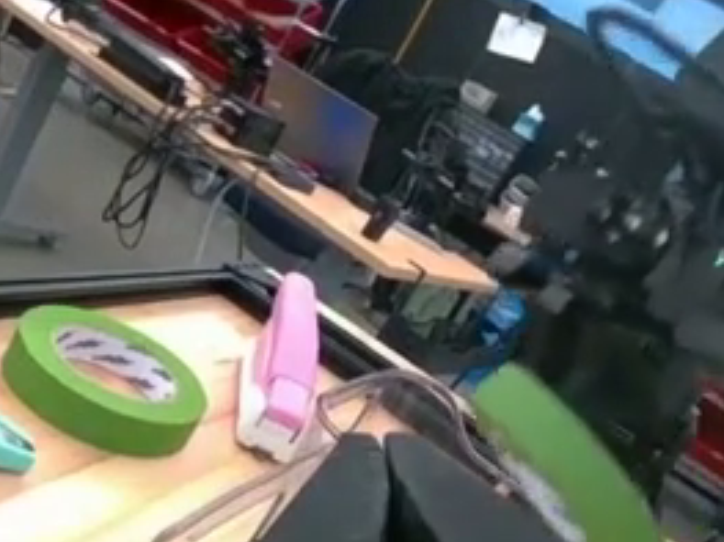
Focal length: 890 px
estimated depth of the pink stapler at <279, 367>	0.59 metres
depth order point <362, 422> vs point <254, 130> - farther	point <254, 130>
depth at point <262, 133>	2.19 metres
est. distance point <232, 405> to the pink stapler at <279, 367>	0.06 metres
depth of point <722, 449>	4.56 metres
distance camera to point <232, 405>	0.62 metres
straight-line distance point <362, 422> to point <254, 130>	1.54 metres
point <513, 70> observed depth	5.14 metres
